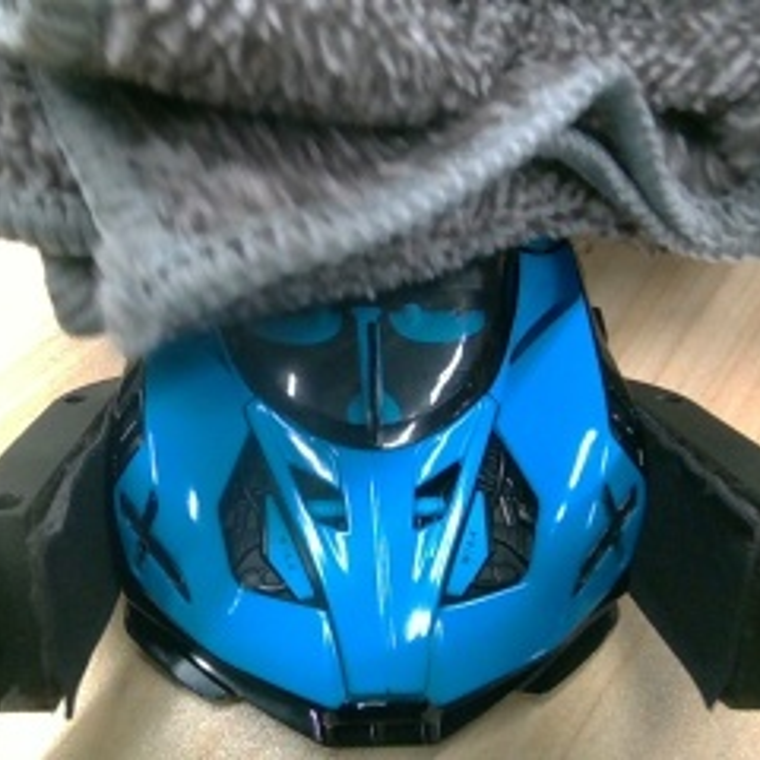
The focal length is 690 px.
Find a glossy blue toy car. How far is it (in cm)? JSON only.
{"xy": [378, 489], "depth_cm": 7.7}
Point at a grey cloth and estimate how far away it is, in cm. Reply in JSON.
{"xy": [248, 156], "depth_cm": 6.4}
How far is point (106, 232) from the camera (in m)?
0.061
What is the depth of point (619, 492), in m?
0.077
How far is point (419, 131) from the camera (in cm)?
6.8
